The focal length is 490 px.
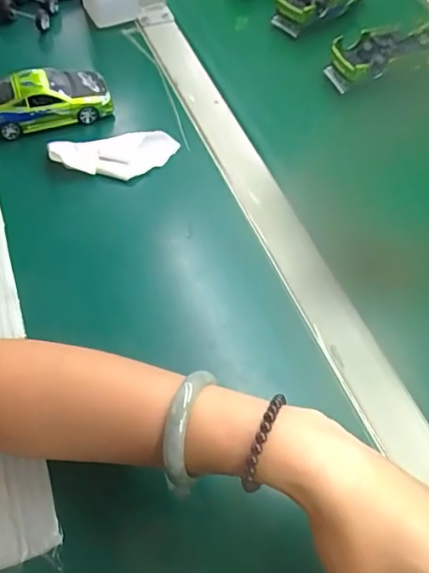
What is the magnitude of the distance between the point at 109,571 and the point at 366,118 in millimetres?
568

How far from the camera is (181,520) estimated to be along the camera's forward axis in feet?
1.014

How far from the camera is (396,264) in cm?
66.7

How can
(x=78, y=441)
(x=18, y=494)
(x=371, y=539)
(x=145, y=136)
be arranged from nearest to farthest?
(x=371, y=539) → (x=78, y=441) → (x=18, y=494) → (x=145, y=136)

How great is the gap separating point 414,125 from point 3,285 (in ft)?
1.628

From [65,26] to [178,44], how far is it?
0.139 m

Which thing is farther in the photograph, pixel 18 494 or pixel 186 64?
pixel 186 64

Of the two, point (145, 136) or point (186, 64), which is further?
point (186, 64)

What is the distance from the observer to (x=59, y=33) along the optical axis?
0.590 m

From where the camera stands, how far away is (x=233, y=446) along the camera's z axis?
0.237 metres

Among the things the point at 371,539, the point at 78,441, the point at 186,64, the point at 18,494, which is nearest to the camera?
the point at 371,539

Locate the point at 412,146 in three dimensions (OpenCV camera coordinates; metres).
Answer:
(0.225, -0.155, 0.631)

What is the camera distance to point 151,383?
265 mm

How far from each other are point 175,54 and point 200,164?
169mm

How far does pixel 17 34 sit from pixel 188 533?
1.837 ft

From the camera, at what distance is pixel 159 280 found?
19.24 inches

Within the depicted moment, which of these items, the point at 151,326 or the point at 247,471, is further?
the point at 151,326

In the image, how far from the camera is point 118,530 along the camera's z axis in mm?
300

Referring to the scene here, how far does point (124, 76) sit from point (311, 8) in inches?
8.51

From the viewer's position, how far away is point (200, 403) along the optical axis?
25.4 centimetres

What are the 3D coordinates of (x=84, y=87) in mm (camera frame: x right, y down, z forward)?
(-131, -188, 502)

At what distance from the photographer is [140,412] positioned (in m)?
0.253

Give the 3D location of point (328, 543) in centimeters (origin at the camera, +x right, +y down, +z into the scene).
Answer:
(5.3, 12.4, 22.6)
